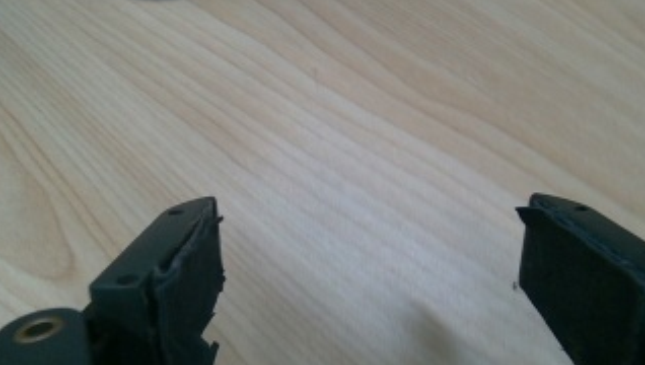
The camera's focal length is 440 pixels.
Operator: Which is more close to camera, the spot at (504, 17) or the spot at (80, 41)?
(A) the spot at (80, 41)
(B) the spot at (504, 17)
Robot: A
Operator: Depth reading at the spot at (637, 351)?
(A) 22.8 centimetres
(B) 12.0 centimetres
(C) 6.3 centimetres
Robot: C
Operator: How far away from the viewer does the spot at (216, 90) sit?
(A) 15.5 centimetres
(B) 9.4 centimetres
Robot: A
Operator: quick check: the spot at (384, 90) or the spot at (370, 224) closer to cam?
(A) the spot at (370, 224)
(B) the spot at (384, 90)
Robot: A
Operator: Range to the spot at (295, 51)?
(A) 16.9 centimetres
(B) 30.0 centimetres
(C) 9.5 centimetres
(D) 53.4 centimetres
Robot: A
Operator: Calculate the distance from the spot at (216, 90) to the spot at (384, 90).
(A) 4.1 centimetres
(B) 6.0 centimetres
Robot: B
